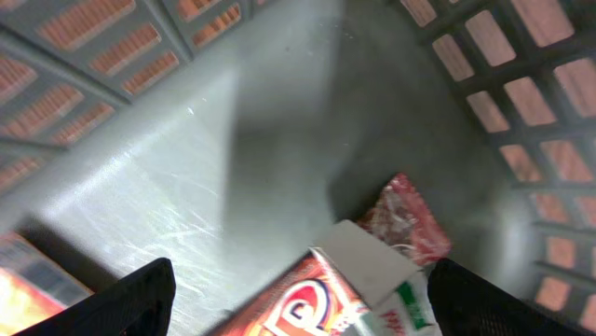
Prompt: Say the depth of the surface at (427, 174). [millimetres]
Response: 184 millimetres

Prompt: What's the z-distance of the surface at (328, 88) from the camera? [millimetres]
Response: 171 millimetres

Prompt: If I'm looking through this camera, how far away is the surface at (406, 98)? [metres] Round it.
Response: 0.18 metres

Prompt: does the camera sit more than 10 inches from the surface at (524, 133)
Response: No

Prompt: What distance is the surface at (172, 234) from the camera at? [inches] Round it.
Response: 6 inches

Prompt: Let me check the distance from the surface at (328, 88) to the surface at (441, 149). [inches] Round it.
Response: 3 inches

